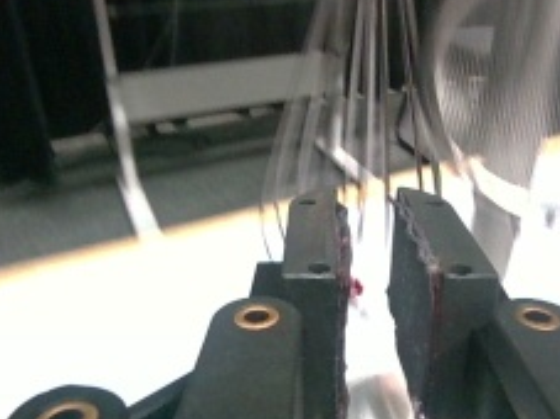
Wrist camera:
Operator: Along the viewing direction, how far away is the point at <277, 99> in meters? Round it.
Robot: 1.8 meters.
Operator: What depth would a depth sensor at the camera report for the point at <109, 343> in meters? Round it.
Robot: 0.4 meters.
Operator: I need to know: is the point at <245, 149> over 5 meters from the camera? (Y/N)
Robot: N.
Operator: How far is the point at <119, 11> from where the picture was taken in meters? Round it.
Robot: 1.7 meters.
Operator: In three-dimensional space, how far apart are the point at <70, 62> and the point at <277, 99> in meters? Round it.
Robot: 0.7 meters.
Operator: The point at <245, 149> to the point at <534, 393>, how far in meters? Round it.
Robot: 2.1 meters.
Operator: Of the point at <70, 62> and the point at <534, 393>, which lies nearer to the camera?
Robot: The point at <534, 393>.
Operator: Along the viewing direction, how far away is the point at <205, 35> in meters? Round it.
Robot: 1.8 meters.
